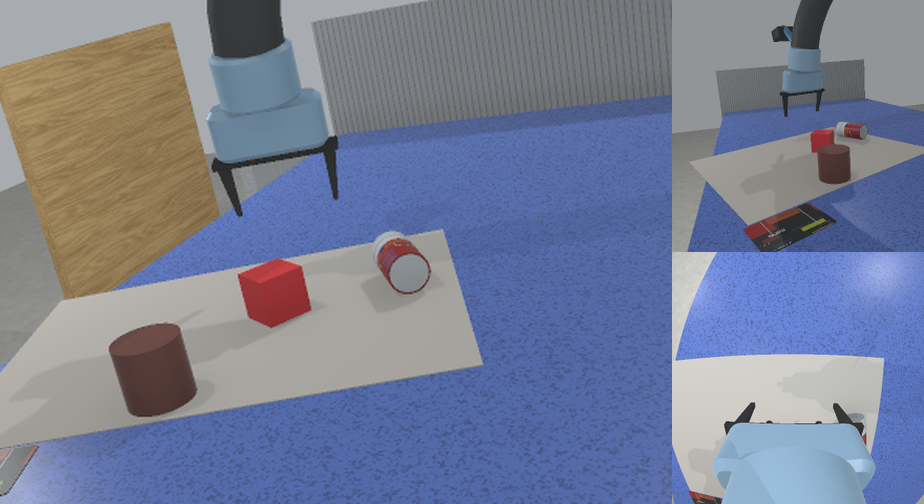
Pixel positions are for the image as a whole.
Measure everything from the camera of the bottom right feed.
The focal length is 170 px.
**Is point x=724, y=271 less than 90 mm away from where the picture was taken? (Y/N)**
N

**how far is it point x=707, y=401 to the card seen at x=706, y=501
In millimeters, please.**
246 mm or so.

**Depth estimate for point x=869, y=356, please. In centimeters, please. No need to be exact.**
About 22 cm from the camera.

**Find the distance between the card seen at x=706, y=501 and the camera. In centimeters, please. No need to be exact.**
I'd say 26 cm.

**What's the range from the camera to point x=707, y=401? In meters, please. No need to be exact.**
I'd say 0.23 m.

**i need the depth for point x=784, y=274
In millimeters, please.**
The depth is 200 mm.

